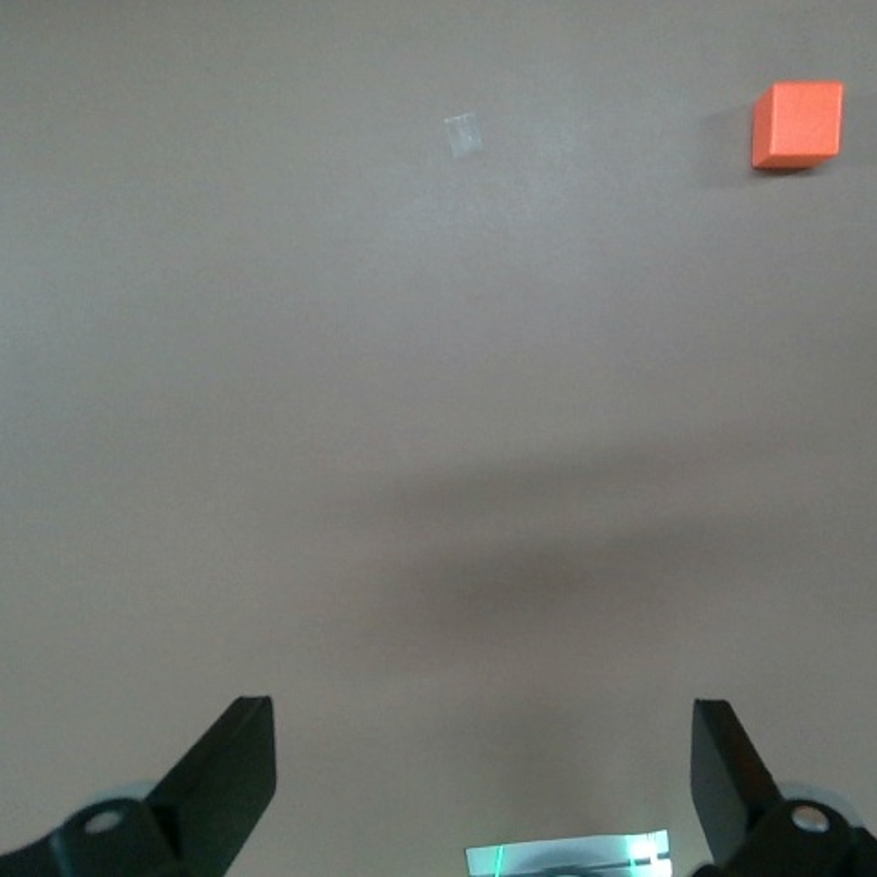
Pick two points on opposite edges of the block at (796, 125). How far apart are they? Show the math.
True span ≈ 6.0 cm
Endpoints: (753, 125), (841, 125)
Span in the image = 841 - 753 = 88 px
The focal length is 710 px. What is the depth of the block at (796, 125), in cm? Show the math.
Depth = focal length * true span / span in the image = 710 * 6.0 / 88 = 48.4 cm
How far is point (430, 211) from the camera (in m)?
0.556
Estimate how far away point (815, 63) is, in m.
0.527
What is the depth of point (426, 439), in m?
0.595
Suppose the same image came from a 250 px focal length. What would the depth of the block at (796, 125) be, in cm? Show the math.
Depth = focal length * true span / span in the image = 250 * 6.0 / 88 = 17.0 cm
